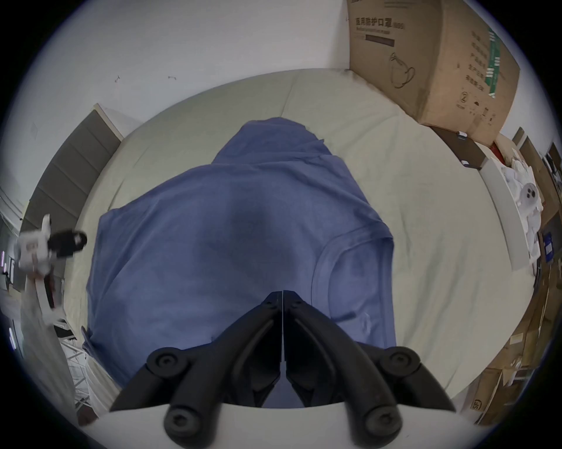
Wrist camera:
Operator: Pixel [320, 210] or pixel [146, 167]: which one is farther away from the camera? Reply in plain English.
Robot: Pixel [146, 167] is deeper.
Operator: Which is the more distant of pixel [388, 278] and pixel [289, 83]? Reply in plain English.
Robot: Probably pixel [289, 83].
Operator: Is pixel [408, 269] further away from the camera than pixel [247, 128]? (yes/no)
Robot: no
Operator: Give me the depth of pixel [239, 280]. (in cm) No need to be exact. Reply in plain English.
Robot: 20 cm from the camera.
